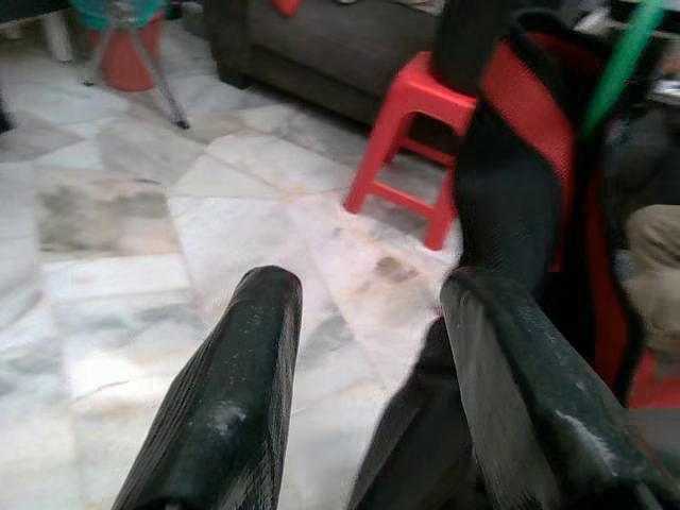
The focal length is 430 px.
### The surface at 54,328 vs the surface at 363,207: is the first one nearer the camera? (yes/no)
Yes

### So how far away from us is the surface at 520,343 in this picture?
7 centimetres from the camera.

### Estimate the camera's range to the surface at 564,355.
Around 6 centimetres.

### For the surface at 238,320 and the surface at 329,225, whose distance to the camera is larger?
The surface at 329,225, by depth.

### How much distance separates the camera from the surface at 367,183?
I'd estimate 123 centimetres.

